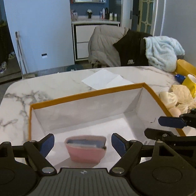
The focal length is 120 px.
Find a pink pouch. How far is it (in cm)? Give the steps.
Location: (85, 151)
Edges: (66, 148), (106, 149)
Size in the image = √((106 - 66)² + (149 - 148)²) = 40 px
Physical size ≈ 7.3 cm
Depth = focal length × physical size / size in the image = 120 × 7.3 / 40 = 21.9 cm
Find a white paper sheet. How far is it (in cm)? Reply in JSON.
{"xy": [105, 79], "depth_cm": 49.3}
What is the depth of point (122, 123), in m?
0.338
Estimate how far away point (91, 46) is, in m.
0.878
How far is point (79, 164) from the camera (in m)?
0.265
